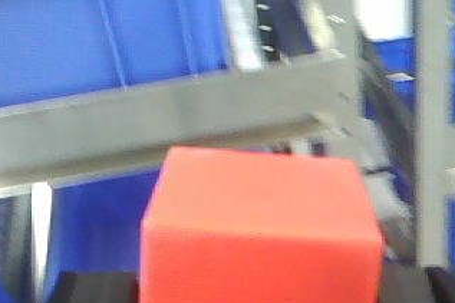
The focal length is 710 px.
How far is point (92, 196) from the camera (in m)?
1.057
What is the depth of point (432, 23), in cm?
69.4
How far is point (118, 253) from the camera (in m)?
1.063
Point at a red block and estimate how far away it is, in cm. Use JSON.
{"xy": [257, 295], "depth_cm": 10.1}
